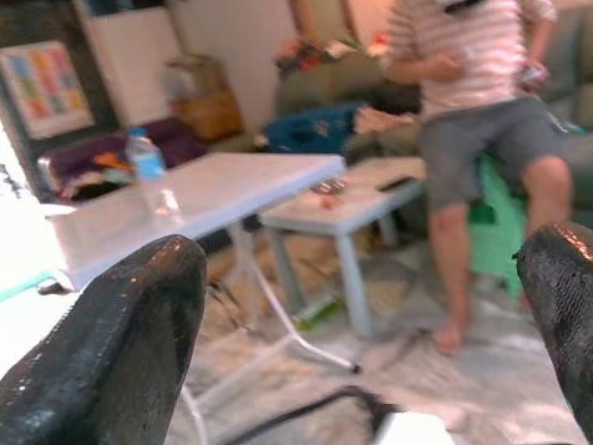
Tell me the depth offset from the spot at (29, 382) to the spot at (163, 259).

23 mm

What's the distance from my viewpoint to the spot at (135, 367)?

71 mm

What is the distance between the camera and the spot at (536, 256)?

93 mm

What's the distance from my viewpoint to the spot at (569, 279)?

80 mm

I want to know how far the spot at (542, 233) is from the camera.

94 mm

